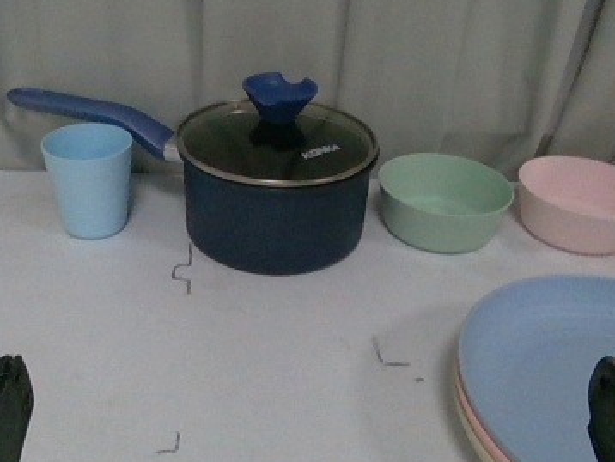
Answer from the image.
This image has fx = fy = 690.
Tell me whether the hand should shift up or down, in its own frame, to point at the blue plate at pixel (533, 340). Down.
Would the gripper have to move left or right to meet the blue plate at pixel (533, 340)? Right.
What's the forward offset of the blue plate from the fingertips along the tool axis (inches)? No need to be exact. 11 inches.
